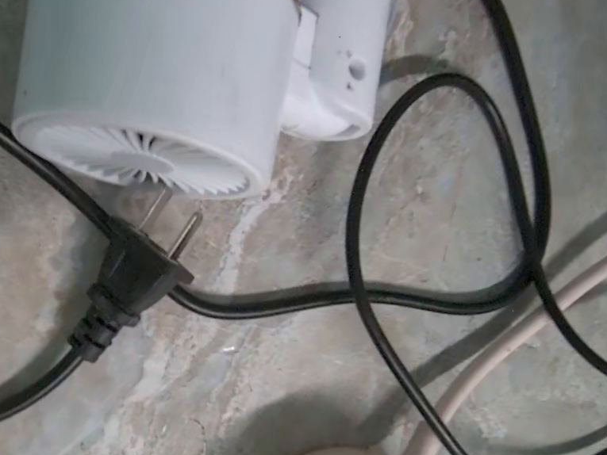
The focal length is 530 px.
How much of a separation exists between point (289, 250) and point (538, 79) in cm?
13.6

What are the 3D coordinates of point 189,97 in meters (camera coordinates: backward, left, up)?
(-0.113, 0.024, 0.025)

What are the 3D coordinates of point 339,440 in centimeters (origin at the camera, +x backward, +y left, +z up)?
(-20.7, -1.3, -7.9)

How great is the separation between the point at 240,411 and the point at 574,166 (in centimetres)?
18.6

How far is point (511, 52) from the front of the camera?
249 mm

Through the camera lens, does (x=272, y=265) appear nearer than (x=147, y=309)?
No

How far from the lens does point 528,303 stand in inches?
10.16

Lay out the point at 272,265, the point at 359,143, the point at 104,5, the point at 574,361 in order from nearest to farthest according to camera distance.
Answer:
the point at 104,5 → the point at 272,265 → the point at 359,143 → the point at 574,361

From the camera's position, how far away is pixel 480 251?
0.803ft

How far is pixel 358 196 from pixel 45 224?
10.4cm

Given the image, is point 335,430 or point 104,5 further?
point 335,430

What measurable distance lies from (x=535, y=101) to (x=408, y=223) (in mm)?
81

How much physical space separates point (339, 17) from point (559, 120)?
0.14 m

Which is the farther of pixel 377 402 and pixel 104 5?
pixel 377 402

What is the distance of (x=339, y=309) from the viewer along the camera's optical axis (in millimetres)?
208

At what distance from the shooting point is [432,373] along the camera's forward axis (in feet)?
0.76

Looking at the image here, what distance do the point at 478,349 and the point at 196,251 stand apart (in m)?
0.13

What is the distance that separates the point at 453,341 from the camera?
23.7cm

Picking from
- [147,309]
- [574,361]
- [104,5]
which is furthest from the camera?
[574,361]

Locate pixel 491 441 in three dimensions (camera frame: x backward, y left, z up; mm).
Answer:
(-247, -81, -91)

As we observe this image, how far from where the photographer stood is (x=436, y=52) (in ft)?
0.77

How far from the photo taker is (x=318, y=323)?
20.4 centimetres

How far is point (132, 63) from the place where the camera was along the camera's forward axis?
106mm
